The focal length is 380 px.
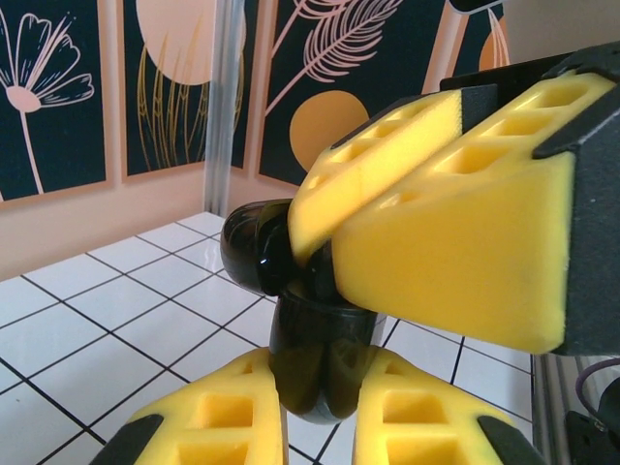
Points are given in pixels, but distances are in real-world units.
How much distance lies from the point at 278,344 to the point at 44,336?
507mm

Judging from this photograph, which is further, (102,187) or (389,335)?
(102,187)

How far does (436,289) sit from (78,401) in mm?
442

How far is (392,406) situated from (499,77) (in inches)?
4.01

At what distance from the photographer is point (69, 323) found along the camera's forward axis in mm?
487

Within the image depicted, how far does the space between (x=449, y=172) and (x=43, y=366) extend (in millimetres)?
499

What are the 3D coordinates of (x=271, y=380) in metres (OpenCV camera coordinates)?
(-0.007, 0.028, 0.073)

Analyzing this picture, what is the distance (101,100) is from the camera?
1.974 ft

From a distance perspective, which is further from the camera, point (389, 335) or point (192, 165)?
point (192, 165)

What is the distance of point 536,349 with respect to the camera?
6.3 centimetres

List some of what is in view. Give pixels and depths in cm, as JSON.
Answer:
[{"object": "earbud", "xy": [322, 273], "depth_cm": 7.2}]

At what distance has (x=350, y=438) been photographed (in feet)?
1.319

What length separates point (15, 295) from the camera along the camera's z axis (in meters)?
0.515

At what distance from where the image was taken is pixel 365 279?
0.226 ft

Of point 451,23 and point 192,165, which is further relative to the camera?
point 192,165

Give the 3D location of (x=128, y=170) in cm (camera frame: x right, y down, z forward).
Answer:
(-32.5, -11.7, 68.9)

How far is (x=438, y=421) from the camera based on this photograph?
0.213 feet

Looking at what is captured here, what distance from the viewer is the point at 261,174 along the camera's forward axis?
85.9 centimetres
